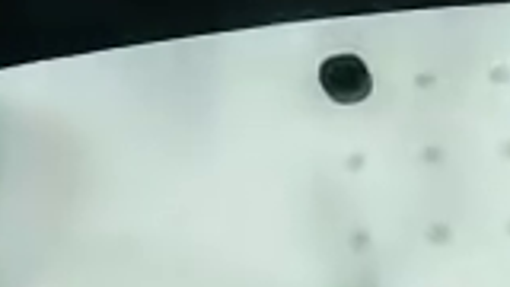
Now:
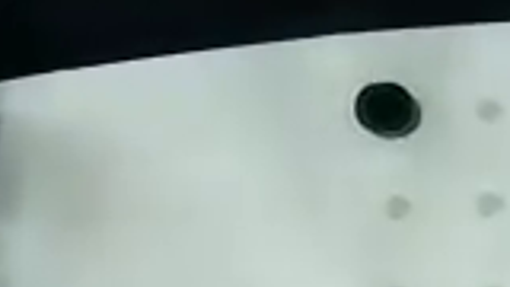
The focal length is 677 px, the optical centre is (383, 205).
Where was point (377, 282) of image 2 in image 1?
[341, 227]
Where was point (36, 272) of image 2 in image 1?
[17, 247]
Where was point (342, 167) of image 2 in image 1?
[305, 131]
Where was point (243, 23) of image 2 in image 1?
[211, 15]
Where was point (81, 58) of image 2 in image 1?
[59, 51]
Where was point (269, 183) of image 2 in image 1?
[240, 148]
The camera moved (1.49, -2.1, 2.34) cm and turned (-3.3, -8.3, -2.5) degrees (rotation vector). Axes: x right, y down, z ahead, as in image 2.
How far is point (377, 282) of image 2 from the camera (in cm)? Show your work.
In image 1: (341, 227)
Lens distortion: small
With the camera's turn undone = (341, 227) rotated by (3.3, 8.3, 2.5) degrees = (439, 188)
Shift in y = 188 - 282 = -94 px
Pixels from centre = 188 - 205 = -17 px
Depth = (focal length * move down - pixels from centre * move ahead) / shift = (677 * (-2.1) - (-17) * 2.34) / (-94) = (-1421.7 - (-39.78)) / (-94) = -1381.92 / (-94) = 14.7 cm
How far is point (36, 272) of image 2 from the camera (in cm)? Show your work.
In image 1: (17, 247)
Lens distortion: too large to triangulate
Estimated depth: about 16.7 cm
